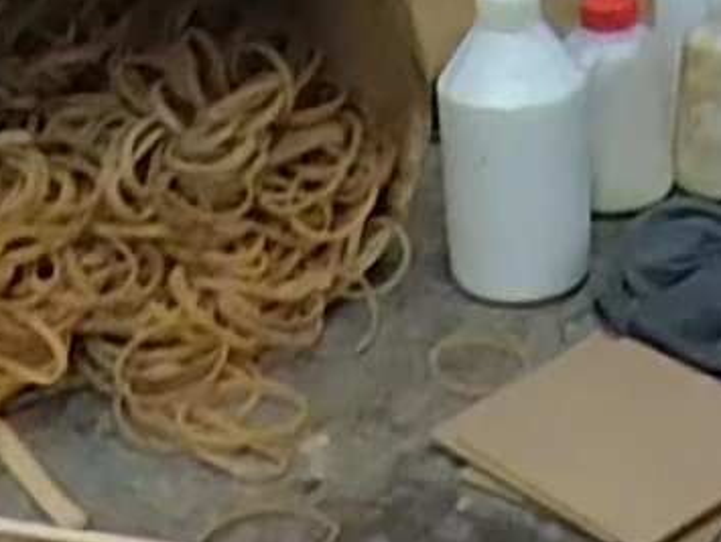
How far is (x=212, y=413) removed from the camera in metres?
0.673

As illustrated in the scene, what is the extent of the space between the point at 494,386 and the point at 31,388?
0.215 metres

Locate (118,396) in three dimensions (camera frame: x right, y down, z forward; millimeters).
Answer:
(-113, 59, 688)

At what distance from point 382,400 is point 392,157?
140 mm

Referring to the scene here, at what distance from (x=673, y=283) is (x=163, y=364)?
23.8 centimetres

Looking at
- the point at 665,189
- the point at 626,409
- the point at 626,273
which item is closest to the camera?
the point at 626,409

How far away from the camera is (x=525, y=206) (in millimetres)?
744

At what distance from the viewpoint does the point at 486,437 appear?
643 millimetres

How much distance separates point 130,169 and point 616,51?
25.5 cm

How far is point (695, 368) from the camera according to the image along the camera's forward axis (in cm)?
66.6

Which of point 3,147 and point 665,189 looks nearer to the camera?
point 3,147

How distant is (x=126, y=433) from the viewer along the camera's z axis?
0.673m

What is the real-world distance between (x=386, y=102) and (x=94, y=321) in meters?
0.190

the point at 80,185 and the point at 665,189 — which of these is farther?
the point at 665,189

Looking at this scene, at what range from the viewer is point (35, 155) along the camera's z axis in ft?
2.237

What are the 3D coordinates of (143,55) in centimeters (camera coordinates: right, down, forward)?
(-11.1, -11.0, 75.3)

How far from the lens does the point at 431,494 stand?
0.623 metres

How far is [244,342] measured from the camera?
2.310 ft

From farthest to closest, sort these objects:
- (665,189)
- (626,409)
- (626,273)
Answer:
(665,189) → (626,273) → (626,409)

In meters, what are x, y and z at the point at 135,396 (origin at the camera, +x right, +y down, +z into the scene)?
(-0.105, 0.058, 0.686)

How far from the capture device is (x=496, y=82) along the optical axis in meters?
0.680

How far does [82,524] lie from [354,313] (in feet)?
0.604

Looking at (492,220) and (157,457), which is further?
(492,220)
